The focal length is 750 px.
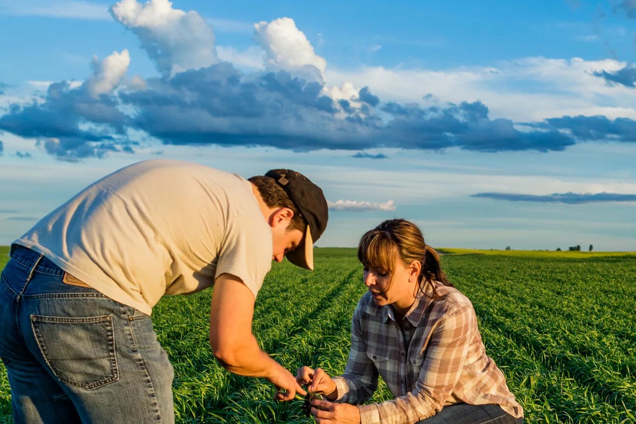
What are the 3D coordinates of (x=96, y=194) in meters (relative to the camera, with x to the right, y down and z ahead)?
(-0.97, -0.06, 3.50)

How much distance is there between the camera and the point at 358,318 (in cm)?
503

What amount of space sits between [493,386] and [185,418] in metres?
3.72

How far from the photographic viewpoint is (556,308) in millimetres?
19315

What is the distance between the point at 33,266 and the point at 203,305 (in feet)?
59.8

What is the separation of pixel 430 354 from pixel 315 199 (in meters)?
1.39

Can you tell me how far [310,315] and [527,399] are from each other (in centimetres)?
1131

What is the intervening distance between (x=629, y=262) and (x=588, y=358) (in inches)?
1960

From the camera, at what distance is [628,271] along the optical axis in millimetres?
39949

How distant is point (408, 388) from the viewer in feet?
15.7

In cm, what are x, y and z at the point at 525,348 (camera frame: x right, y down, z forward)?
(362, 238, 1259)

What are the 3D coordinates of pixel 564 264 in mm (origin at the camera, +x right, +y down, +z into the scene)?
(18326, 3958, 53919)

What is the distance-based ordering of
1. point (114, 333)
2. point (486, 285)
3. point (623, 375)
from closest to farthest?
point (114, 333)
point (623, 375)
point (486, 285)

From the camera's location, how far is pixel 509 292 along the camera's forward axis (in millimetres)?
25720

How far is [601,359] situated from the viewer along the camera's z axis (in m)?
10.6

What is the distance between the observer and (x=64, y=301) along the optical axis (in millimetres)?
3261

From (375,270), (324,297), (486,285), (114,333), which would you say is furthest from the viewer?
(486,285)

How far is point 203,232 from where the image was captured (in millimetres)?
3333

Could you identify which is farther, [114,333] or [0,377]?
[0,377]

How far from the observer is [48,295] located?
10.8 ft

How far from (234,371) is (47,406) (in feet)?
3.07

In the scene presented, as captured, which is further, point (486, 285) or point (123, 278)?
point (486, 285)
